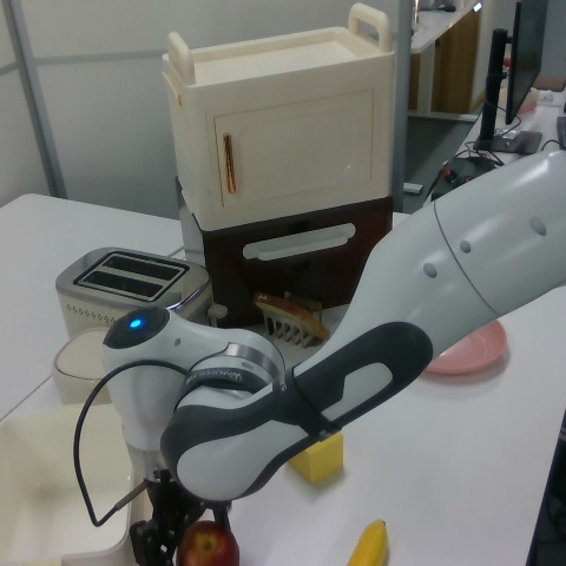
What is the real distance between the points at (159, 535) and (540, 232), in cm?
54.3
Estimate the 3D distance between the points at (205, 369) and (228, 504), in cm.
27.8
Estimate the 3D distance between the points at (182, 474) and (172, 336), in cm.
13.1
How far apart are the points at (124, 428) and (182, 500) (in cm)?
10.8
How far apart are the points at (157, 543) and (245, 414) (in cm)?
31.9
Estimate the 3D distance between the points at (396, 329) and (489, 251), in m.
0.090
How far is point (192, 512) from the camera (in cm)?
83.1
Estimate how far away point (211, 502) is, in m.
0.841
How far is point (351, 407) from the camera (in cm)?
57.8
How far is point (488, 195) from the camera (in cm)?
54.5
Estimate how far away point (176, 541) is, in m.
0.816
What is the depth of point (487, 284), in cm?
54.6
